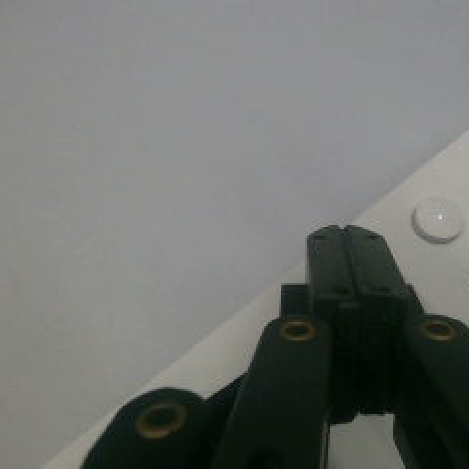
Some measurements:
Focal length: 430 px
How wide do my fingers need to spread to hold the round button at (x=436, y=219)? Tell me briefly.
Approximately 1.4 centimetres.

Estimate how far from the lens the round button at (x=436, y=219) is. Answer in a sentence.
I'd estimate 12.4 centimetres.

